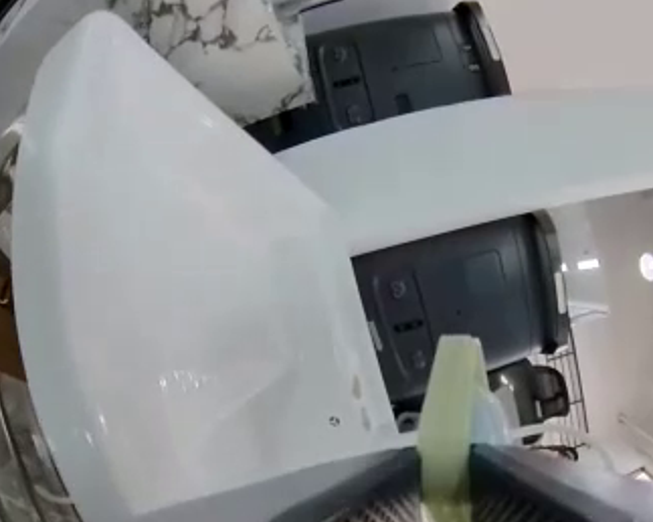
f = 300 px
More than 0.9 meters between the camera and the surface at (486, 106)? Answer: no
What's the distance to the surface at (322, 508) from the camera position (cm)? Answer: 6.3
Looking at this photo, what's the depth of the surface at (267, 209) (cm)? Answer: 38.5
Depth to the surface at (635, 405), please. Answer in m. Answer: 3.443
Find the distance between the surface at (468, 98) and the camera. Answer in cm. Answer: 83.0
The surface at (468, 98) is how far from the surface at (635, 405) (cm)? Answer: 684.4
